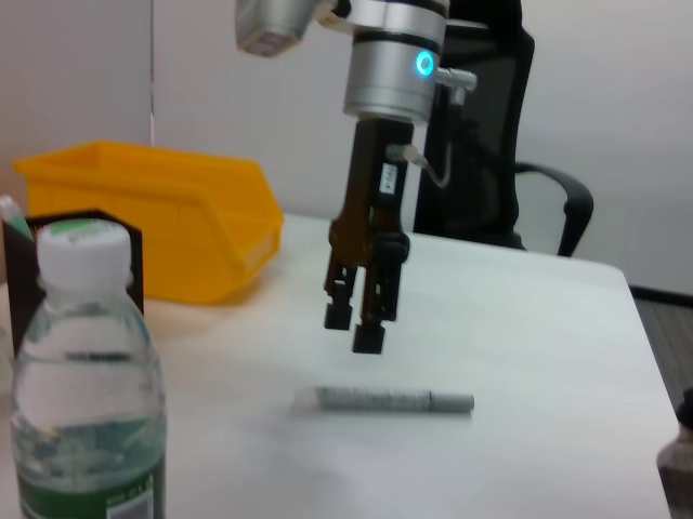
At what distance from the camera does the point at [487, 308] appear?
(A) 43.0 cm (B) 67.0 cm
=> B
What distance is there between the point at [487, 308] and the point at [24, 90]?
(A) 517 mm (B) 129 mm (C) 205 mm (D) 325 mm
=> A
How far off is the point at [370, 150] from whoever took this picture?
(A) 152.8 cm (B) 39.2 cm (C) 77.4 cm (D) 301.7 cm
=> B
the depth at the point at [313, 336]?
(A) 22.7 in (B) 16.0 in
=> A
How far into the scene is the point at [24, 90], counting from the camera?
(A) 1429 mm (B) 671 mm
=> B
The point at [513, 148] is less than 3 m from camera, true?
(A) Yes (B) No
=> A
